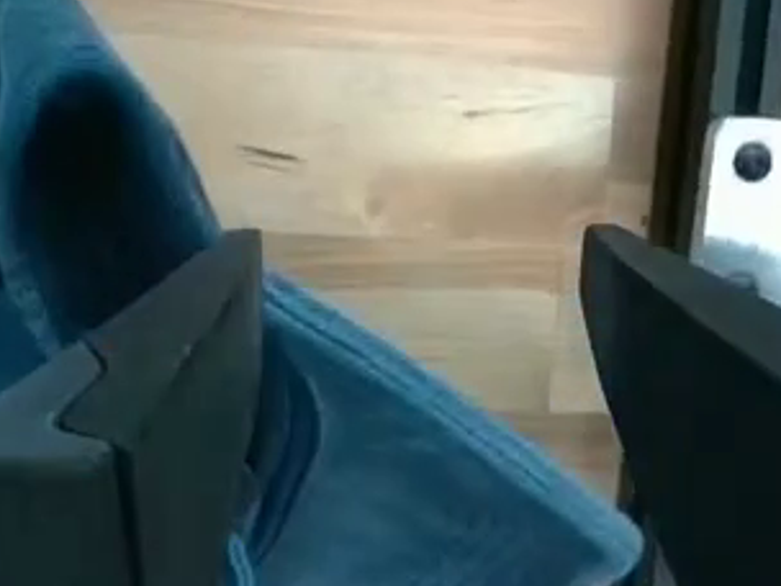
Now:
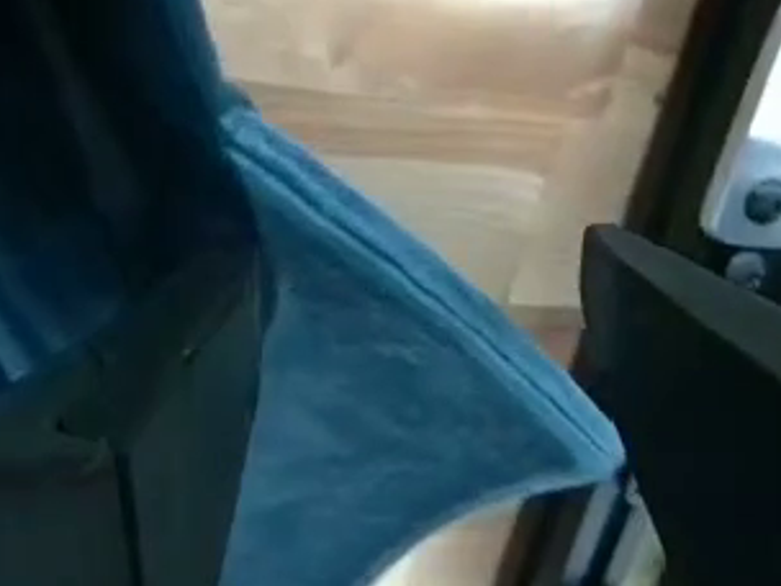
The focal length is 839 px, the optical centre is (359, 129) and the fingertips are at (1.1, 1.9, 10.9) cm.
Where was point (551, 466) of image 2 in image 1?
[588, 559]
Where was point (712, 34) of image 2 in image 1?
[672, 163]
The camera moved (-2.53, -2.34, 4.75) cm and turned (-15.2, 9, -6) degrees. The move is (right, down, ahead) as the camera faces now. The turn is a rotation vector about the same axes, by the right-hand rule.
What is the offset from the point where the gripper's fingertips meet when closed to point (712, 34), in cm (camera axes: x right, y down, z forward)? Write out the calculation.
In image 1: (672, 163)
Lens distortion: small
With the camera's turn undone = (672, 163) rotated by (15.2, -9, 6) degrees = (540, -34)
Parallax in x = 540 - 712 = -172 px
Pixels from centre = 540 - 359 = 181 px
Depth = (focal length * move right - pixels from centre * move ahead) / parallax = (839 * (-2.53) - 181 * 4.75) / (-172) = (-2122.67 - 859.75) / (-172) = -2982.42 / (-172) = 17.3 cm
Right of the camera = (x - centre x) * depth / focal length = (712 - 359) * 17.3 / 839 = 7.3 cm
Down from the camera = (y - centre y) * depth / focal length = (34 - 129) * 17.3 / 839 = -2.0 cm
Offset = (right, down, depth) - fingertips = (7.3, -2.0, 17.3) - (1.1, 1.9, 10.9) = (6.2, -3.9, 6.4) cm
If I closed now, would that point be between the fingertips? no
